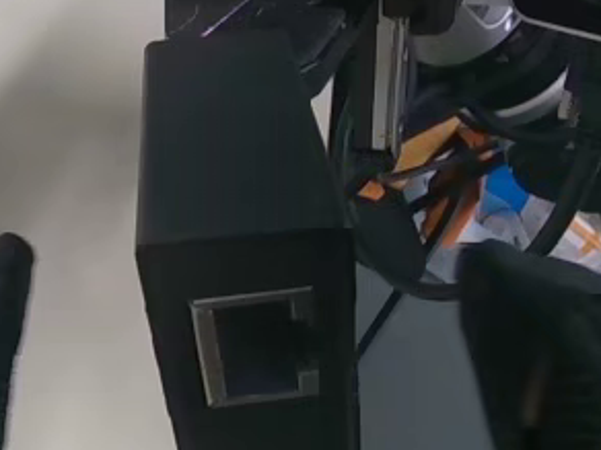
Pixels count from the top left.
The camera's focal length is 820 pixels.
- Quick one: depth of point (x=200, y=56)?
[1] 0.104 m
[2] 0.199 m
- [1]
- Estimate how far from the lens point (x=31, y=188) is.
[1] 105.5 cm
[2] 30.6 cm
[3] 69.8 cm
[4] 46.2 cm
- [2]
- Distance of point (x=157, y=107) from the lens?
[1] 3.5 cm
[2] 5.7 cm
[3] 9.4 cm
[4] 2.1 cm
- [3]
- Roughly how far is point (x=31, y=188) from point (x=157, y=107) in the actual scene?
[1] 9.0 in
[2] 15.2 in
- [1]
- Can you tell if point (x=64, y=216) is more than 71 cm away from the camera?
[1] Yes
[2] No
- [2]
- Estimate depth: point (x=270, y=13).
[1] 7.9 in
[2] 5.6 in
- [2]
